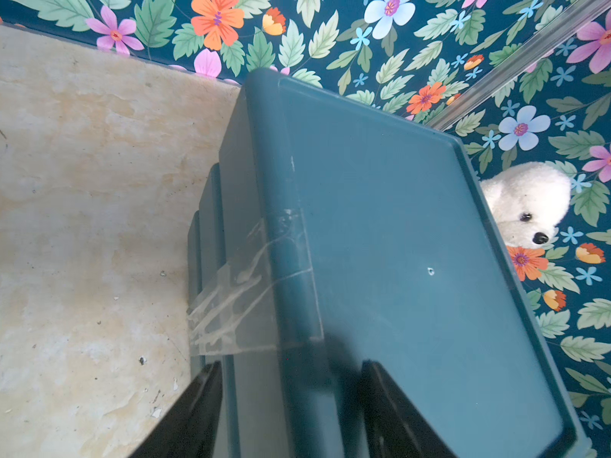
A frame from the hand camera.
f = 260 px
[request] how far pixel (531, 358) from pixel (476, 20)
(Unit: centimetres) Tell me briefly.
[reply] Just about 56.0 cm.
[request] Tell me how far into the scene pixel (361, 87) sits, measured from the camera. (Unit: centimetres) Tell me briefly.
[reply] That's 54.3 cm.
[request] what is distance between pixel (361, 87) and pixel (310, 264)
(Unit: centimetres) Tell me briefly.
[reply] Straight line: 54.1 cm.
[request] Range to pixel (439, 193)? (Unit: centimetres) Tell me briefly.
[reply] Estimated at 18.3 cm.
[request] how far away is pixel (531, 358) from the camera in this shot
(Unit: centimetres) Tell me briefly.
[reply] It's about 16.7 cm away.
